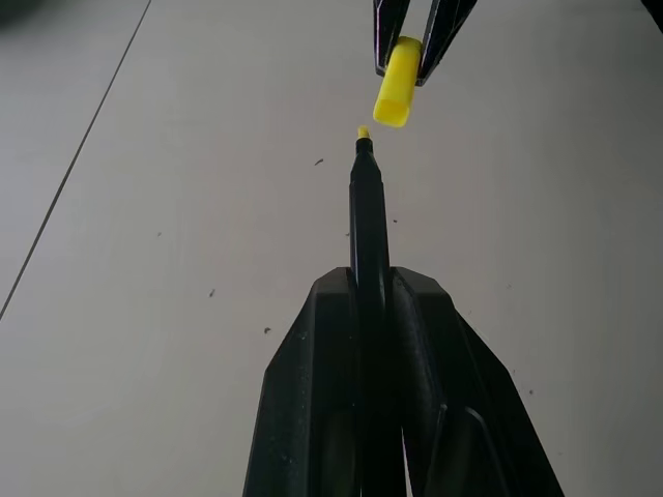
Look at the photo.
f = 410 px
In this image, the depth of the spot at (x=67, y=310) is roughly 19.6 cm.
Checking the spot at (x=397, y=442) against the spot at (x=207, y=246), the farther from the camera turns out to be the spot at (x=207, y=246).
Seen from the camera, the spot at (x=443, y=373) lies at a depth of 6.1 cm.
